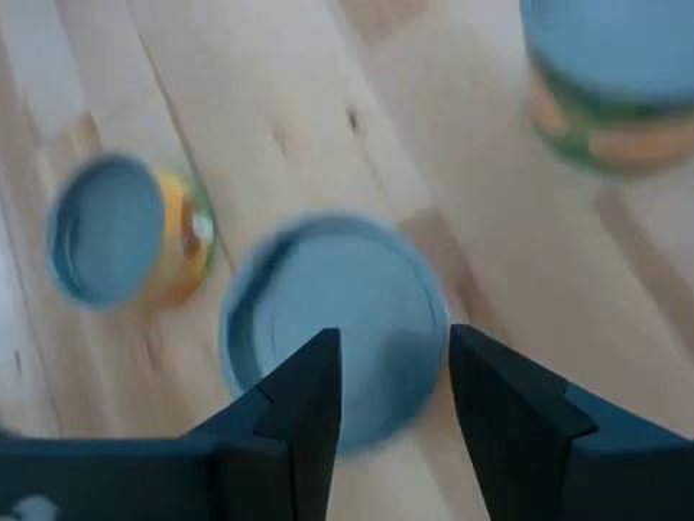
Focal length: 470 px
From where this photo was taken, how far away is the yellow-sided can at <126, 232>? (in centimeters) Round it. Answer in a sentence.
I'd estimate 20 cm.
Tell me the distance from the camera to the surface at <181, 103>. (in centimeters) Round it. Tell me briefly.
Close to 23 cm.
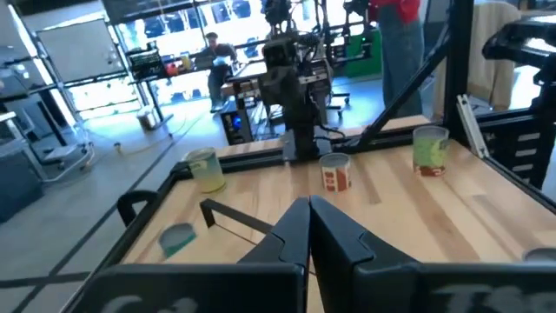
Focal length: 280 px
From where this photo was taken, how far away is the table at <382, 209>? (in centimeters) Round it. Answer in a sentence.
I'd estimate 50 cm.
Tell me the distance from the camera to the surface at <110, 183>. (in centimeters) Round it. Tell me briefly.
Close to 285 cm.
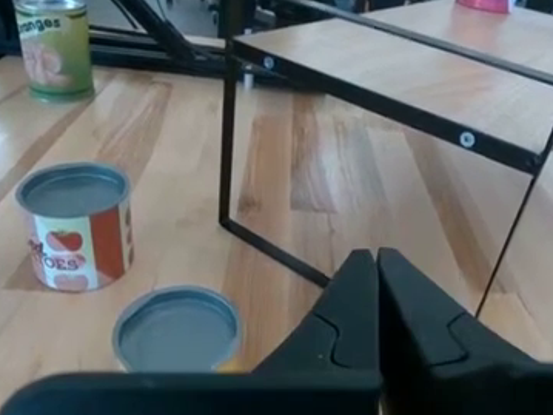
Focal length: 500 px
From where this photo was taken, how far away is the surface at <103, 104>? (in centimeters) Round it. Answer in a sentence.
I'd estimate 57 cm.
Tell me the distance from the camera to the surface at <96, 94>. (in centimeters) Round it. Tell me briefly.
Close to 58 cm.
